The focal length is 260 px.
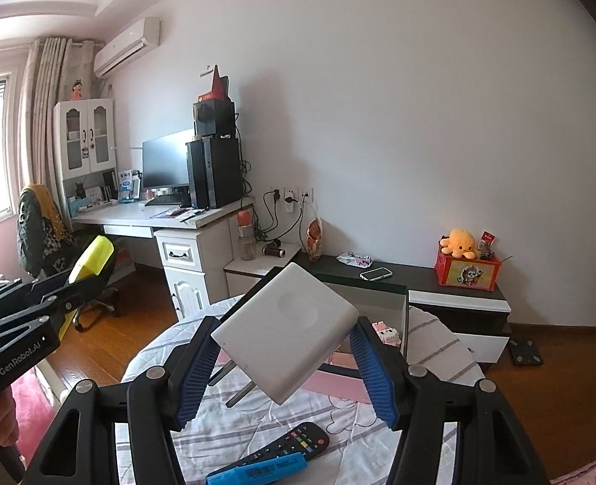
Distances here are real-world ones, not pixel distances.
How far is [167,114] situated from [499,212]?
2.19 meters

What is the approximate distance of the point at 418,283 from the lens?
3.774ft

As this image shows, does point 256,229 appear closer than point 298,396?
No

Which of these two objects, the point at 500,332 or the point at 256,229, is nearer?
the point at 500,332

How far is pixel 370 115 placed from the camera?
46.24 inches

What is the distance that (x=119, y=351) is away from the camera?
1.17 meters

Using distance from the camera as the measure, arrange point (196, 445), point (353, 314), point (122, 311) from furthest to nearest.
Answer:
point (122, 311) → point (196, 445) → point (353, 314)

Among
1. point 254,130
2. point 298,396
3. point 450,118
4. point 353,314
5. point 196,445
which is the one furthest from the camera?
point 254,130

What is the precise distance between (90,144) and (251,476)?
245.2 centimetres

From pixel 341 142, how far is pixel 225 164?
609 mm

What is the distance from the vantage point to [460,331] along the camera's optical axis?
965 millimetres

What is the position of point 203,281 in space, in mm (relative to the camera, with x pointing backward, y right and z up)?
(-1162, -443, -183)

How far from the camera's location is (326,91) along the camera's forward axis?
1200 millimetres

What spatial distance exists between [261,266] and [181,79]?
1414mm

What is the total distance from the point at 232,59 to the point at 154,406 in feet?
5.71

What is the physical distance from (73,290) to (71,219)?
7.162 ft

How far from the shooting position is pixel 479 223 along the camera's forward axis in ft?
3.73

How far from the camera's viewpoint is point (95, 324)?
1360 mm

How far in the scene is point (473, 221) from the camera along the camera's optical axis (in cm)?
115.1

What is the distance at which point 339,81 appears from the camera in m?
1.16

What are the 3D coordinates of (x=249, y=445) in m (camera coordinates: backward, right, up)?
(-0.223, -0.052, -0.227)

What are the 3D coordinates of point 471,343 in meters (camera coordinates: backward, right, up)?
(-0.963, 0.832, -0.462)

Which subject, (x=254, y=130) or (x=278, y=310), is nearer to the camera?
(x=278, y=310)
